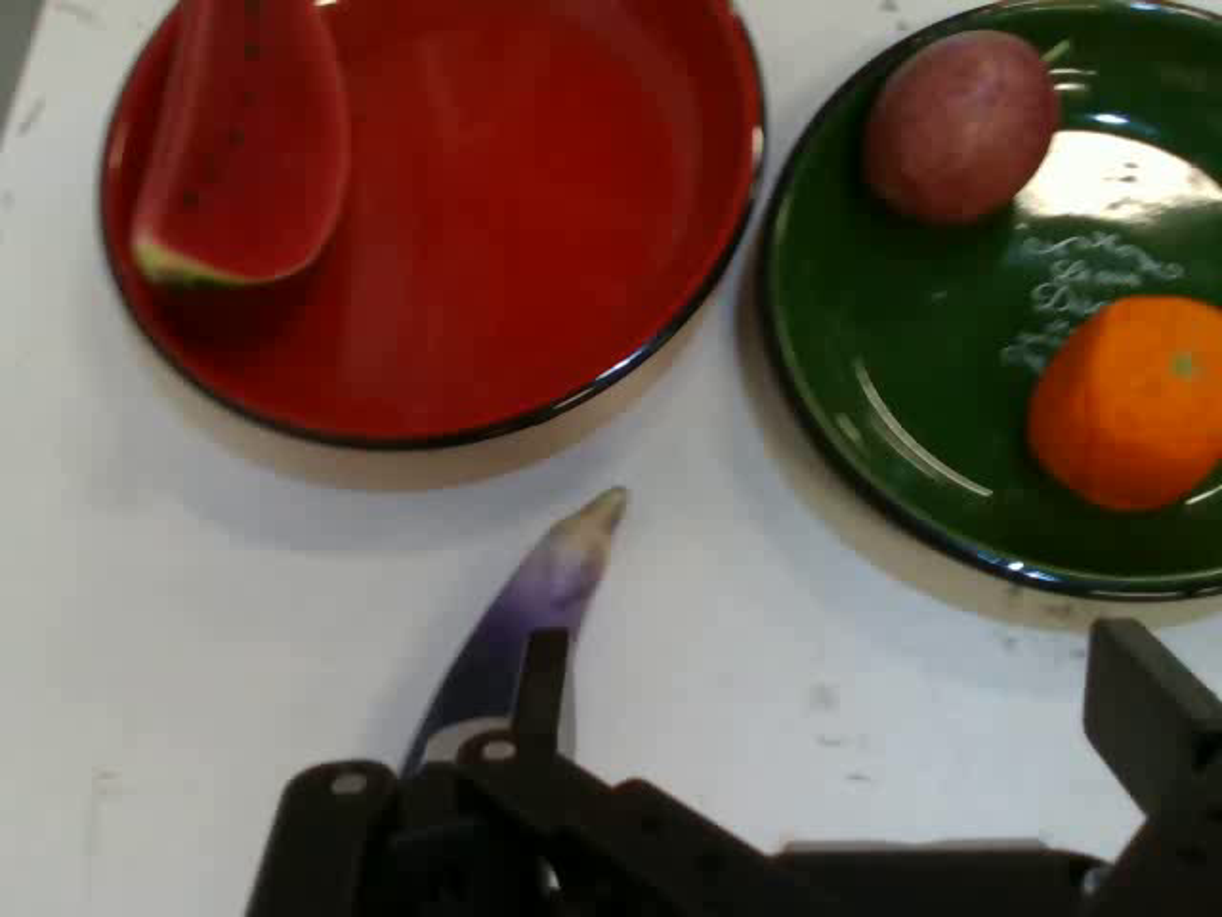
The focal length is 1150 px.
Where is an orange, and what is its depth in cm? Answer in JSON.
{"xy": [1127, 405], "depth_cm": 34.7}
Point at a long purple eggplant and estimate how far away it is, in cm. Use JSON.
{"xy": [554, 583], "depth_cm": 37.3}
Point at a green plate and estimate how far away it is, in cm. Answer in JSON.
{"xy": [913, 333], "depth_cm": 41.2}
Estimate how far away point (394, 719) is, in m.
0.386
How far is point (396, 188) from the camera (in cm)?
45.0
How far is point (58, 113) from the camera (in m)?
0.482
